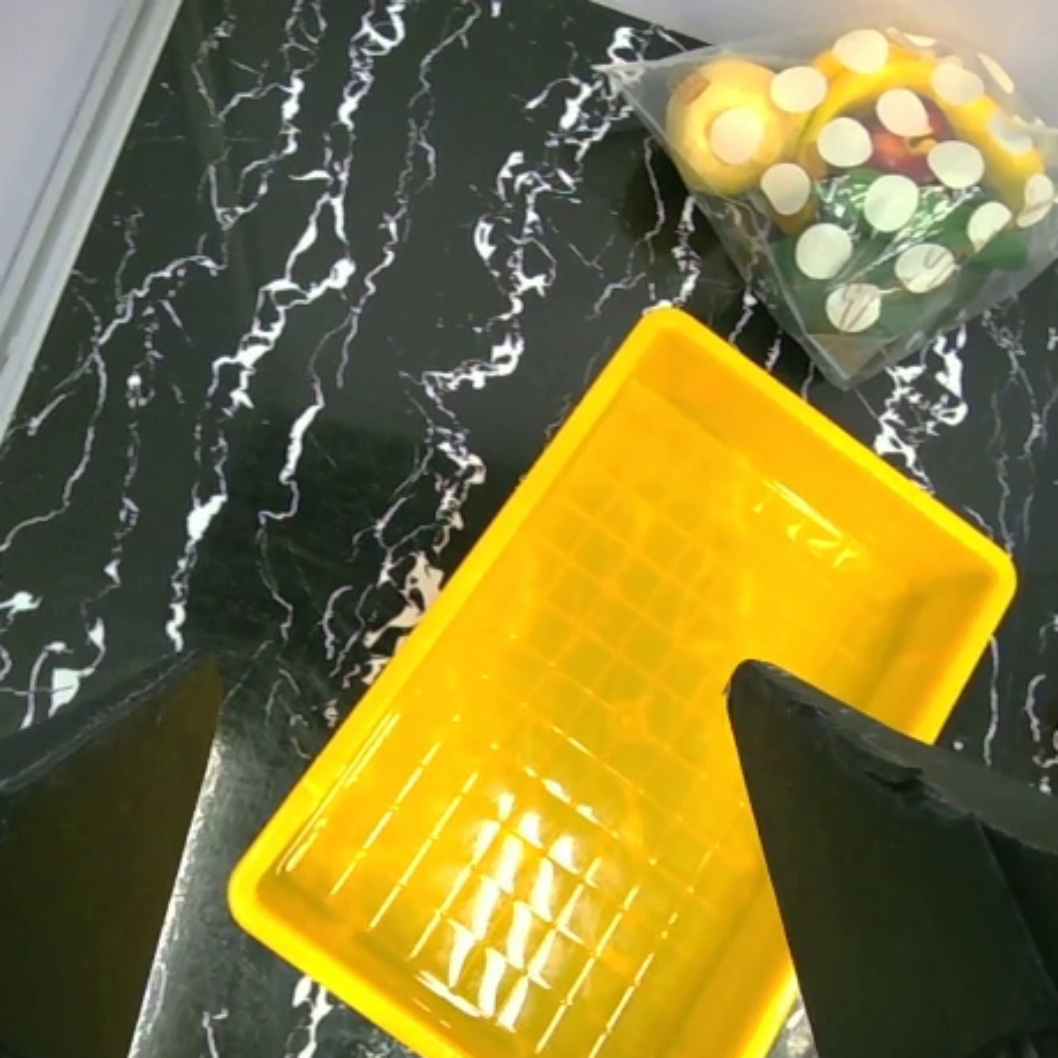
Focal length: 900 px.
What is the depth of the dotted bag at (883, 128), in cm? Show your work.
Physical size ≈ 17.6 cm
Opposite edges: (724, 239), (987, 57)
Size in pixels = √((987 - 724)² + (239 - 57)²) = 320 px
Distance from the camera = focal length × physical size / size in pixels = 900 × 17.6 / 320 = 49.5 cm
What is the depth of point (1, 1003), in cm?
8.9
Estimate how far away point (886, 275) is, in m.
0.482
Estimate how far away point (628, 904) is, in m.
0.471
